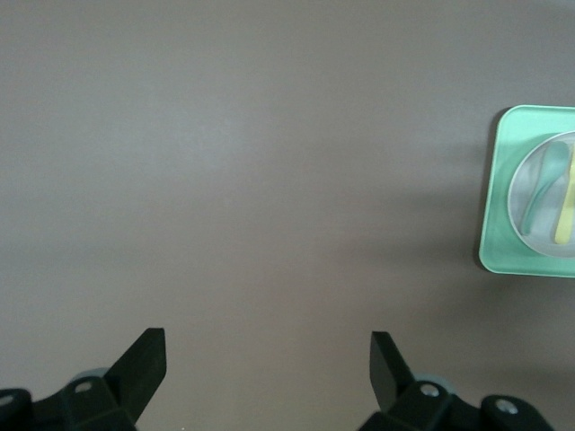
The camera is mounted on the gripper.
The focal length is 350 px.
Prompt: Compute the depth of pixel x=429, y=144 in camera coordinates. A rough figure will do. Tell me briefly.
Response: The distance from the camera to pixel x=429, y=144 is 22 inches.

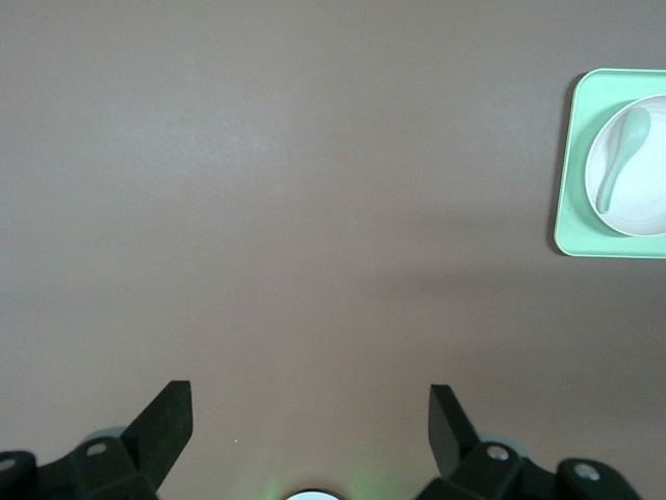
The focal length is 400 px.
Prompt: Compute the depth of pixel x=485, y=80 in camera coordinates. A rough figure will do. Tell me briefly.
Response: The distance from the camera to pixel x=485, y=80 is 22 inches.

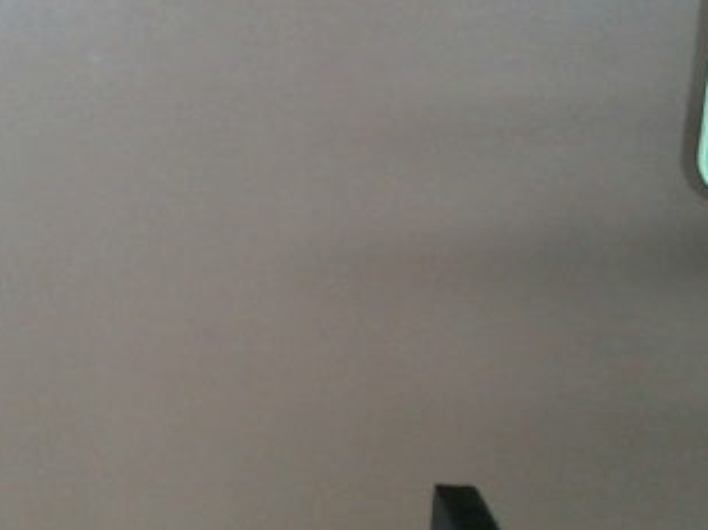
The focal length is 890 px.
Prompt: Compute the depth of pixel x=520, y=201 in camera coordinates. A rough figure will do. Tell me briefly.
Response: The distance from the camera to pixel x=520, y=201 is 25 inches.

